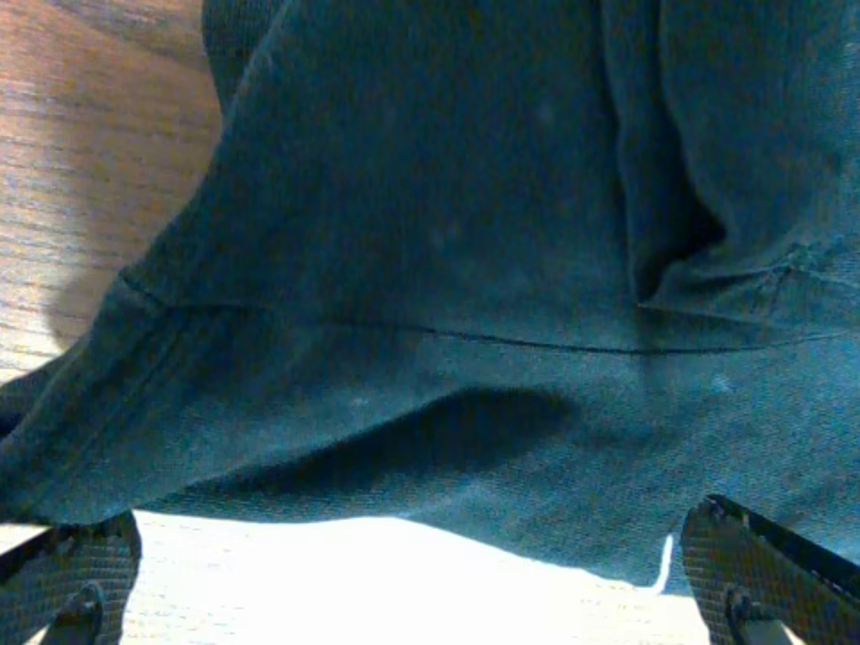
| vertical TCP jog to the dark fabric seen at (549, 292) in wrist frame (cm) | 2.8 up |
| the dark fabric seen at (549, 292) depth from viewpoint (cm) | 11.3 |
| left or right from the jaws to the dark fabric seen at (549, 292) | right |
